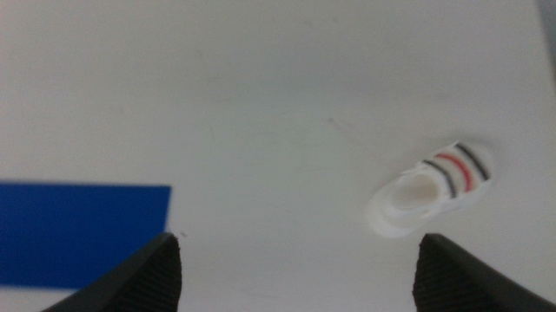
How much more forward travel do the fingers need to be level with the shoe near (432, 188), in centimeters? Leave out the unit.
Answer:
21.1
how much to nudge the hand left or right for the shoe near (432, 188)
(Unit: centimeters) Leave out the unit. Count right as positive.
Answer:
12.6
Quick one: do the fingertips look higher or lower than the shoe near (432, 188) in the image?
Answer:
lower
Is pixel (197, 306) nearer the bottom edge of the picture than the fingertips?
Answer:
yes
